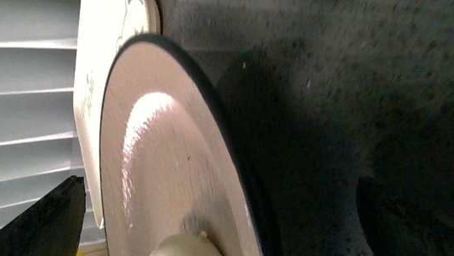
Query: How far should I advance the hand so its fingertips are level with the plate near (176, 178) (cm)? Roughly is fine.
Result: The plate near (176, 178): 9 centimetres.
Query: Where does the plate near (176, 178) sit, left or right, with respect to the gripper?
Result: I'm going with left.
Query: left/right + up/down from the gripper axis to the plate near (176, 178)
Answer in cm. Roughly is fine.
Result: Move 1 centimetre left and 7 centimetres down.
